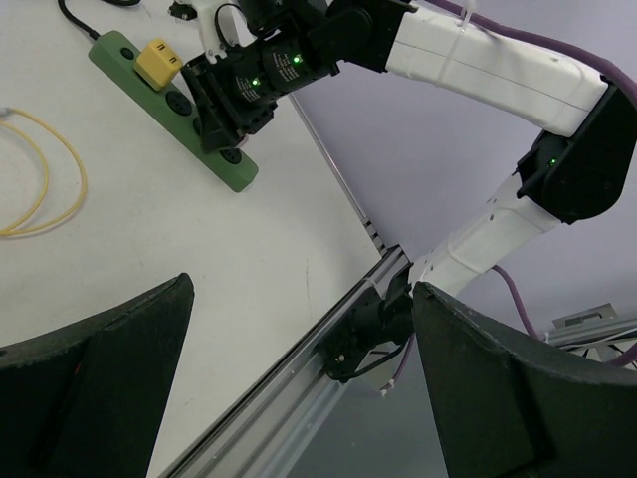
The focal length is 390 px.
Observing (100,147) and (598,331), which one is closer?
(100,147)

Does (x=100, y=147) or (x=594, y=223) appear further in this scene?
(x=594, y=223)

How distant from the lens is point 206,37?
1.294 feet

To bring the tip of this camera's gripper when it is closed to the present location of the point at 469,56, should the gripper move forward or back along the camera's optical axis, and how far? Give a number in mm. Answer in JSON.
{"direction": "forward", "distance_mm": 186}

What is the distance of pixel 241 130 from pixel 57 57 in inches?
8.74

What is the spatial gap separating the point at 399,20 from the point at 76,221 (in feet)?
1.16

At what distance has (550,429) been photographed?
0.06 metres

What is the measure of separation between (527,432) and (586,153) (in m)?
0.35

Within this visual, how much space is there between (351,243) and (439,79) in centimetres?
41.3

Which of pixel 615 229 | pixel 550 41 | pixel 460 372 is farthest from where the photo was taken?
pixel 615 229

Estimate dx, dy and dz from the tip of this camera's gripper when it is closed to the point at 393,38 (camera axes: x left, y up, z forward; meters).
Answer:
(-0.073, 0.196, 0.190)

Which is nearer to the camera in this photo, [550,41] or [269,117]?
[550,41]

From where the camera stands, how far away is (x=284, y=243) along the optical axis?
1.941ft

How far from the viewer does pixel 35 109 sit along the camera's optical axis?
1.292 ft

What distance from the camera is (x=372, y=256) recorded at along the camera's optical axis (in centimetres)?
77.2

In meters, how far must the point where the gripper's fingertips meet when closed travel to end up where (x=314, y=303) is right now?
0.44

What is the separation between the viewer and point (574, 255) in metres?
0.70

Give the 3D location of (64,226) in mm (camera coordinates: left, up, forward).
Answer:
(241, 14, 368)

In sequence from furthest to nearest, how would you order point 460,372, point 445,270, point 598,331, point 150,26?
point 598,331, point 150,26, point 445,270, point 460,372

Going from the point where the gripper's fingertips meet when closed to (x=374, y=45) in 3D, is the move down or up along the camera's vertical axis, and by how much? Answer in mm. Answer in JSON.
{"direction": "up", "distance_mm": 193}

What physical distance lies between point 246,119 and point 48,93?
21.0 cm

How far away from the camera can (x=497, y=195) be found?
437 millimetres

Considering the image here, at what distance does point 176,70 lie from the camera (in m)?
0.46

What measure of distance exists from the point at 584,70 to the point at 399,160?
1.560 feet

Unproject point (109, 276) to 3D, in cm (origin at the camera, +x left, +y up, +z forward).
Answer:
(20.4, -3.4, 38.1)

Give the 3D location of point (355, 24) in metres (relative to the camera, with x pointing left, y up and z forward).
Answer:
(-0.033, 0.187, 0.334)

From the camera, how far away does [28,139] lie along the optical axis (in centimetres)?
37.5
